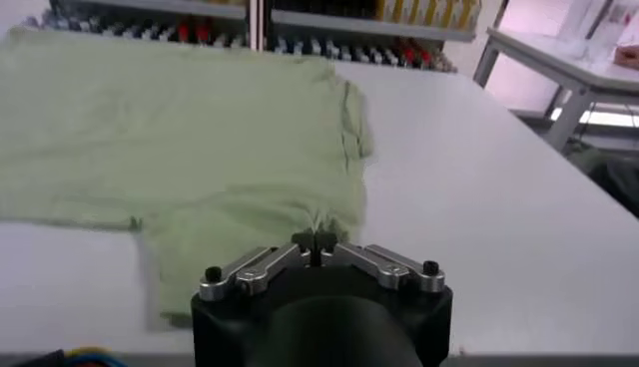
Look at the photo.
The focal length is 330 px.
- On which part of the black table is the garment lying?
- The table is white, not black.
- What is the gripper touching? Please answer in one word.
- Fabric
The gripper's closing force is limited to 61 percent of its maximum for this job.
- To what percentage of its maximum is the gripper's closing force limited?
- The closing force is limited to 61 percent of its maximum.
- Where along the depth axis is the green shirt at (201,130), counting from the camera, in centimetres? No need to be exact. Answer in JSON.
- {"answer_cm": 38}
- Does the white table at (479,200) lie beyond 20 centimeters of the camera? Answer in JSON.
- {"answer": true}
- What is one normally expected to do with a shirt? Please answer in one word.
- Wear
